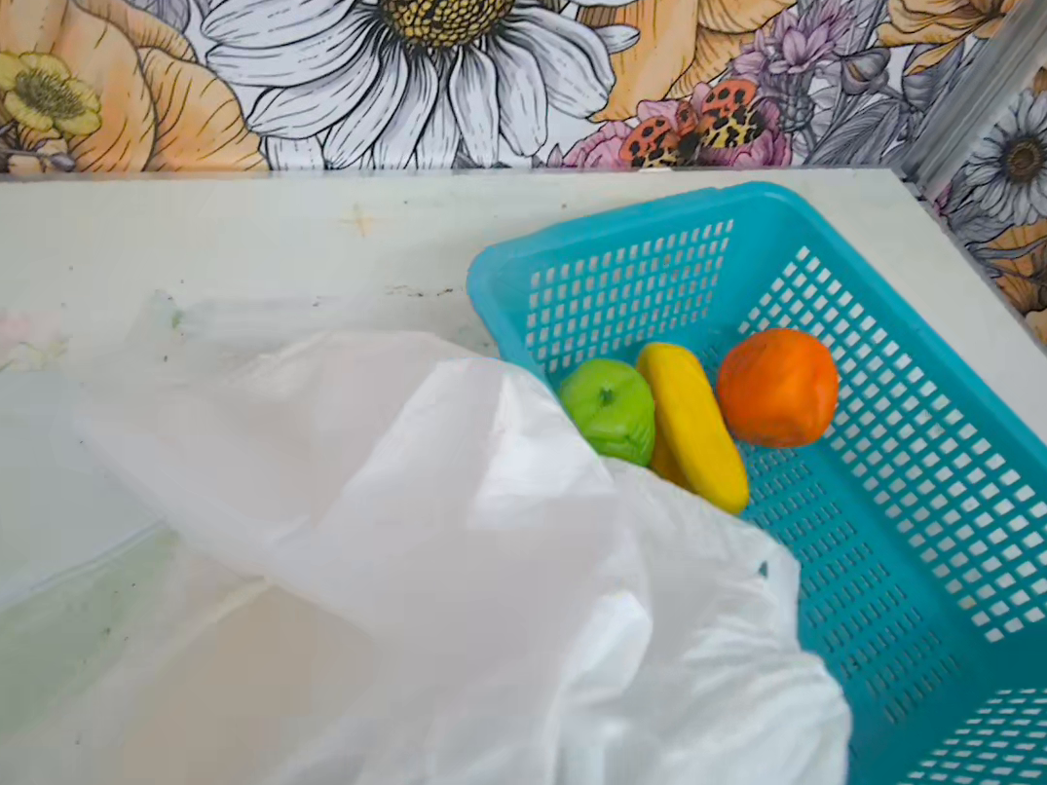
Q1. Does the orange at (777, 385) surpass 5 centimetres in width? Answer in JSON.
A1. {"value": true}

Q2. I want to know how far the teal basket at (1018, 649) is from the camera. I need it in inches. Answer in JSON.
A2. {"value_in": 15.4}

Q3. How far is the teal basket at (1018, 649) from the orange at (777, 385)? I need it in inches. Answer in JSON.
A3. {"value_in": 8.0}

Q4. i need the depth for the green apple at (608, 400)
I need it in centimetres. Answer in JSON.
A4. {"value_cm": 37.2}

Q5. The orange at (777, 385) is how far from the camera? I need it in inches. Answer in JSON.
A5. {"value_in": 16.4}

